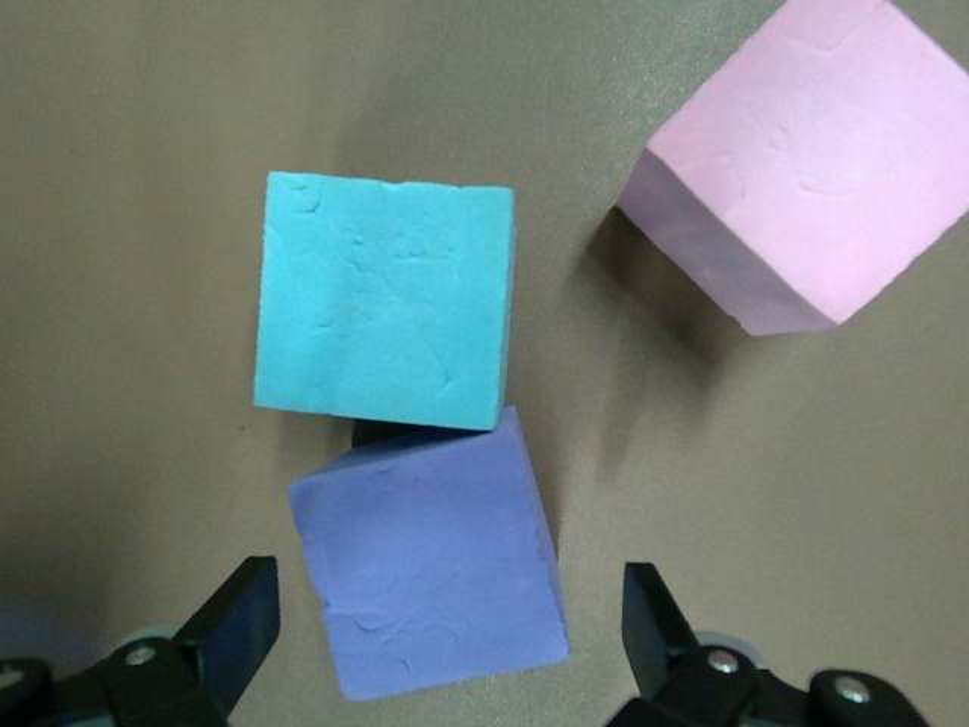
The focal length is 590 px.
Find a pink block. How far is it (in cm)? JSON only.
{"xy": [809, 173], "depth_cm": 13.6}
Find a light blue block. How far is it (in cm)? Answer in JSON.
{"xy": [385, 303], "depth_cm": 14.4}
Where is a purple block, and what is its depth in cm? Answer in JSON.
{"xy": [429, 549], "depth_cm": 14.6}
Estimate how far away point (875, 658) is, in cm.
19.7
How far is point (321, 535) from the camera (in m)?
0.15
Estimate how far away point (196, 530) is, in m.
0.21
